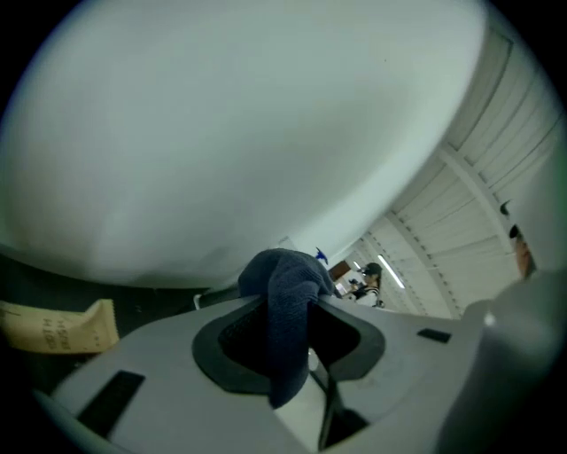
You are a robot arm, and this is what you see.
Operator: Give a pixel on the dark blue cloth, and its distance along the optical axis in m.
Robot: <288, 301>, 0.08 m
Operator: Need the farther of the spot at pixel <316, 223> and the spot at pixel <183, 200> from the camera.
Robot: The spot at pixel <316, 223>
